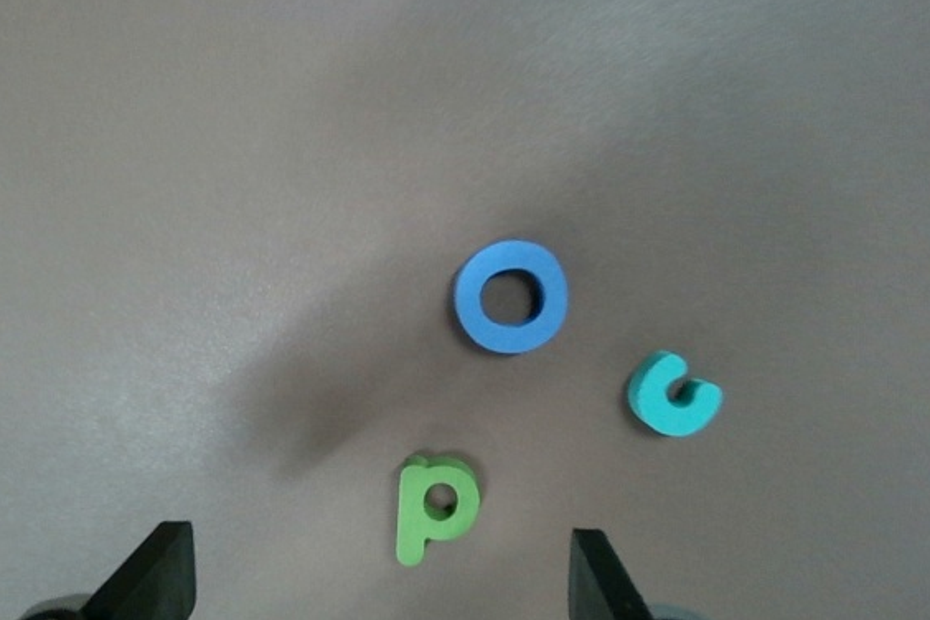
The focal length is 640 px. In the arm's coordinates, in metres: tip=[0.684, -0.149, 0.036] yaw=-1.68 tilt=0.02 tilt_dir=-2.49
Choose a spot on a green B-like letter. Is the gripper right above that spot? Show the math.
Green B-like letter: pixel (426, 523)
Spot straight below the gripper: (388, 503)
Gap right in the image ≈ 0.012 m
Gap up in the image ≈ -0.003 m
Image right, in the arm's axes = (cos(yaw), sin(yaw)) = (cos(-1.68), sin(-1.68)) = (-0.109, -0.994)
Image up, in the arm's axes = (-sin(yaw), cos(yaw)) = (0.994, -0.109)
Move = gap right × image right + gap up × image up = 0.012 × (-0.109, -0.994) + (-0.003) × (0.994, -0.109) = (-0.004, -0.012) m
New position = tip + move = (0.684, -0.149) + (-0.004, -0.012) = (0.680, -0.161) m
Distance to move = √((-0.004)² + (-0.012)²) = 0.013 m
Lined up (within 0.02 m)? 0.013 < 0.02, so yes
